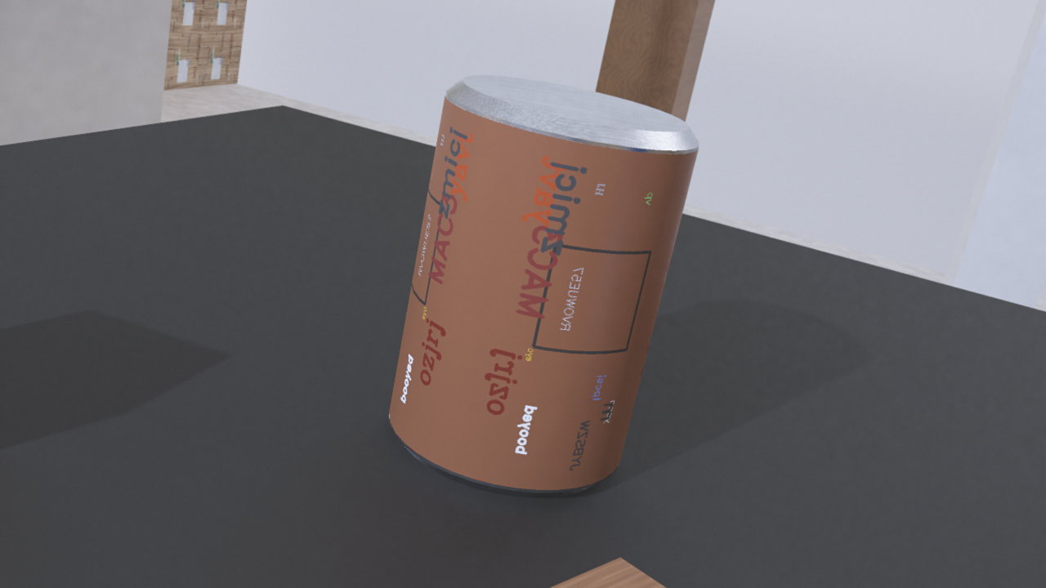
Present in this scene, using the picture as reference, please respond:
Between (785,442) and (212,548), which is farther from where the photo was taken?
(785,442)

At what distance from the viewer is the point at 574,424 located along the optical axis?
30.7 centimetres

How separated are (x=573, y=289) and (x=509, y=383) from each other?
0.032 metres

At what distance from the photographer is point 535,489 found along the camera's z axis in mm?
310

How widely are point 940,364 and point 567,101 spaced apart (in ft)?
0.963

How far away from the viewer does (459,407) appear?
305 millimetres

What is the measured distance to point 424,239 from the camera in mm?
312

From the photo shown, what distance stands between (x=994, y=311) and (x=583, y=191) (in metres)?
0.442

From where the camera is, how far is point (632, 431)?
37.4 centimetres

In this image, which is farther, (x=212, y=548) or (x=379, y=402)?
(x=379, y=402)

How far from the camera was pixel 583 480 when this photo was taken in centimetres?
31.7

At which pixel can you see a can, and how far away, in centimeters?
(537, 282), 29.0 centimeters

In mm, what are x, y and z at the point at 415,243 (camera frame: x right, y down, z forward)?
(-53, -25, 534)

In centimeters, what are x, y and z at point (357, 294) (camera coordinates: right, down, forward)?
(-6.8, 0.0, 44.9)

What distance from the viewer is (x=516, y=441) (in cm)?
30.4

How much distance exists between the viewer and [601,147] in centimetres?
27.9

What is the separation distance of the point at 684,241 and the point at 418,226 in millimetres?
173

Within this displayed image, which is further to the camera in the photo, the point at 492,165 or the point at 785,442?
the point at 785,442
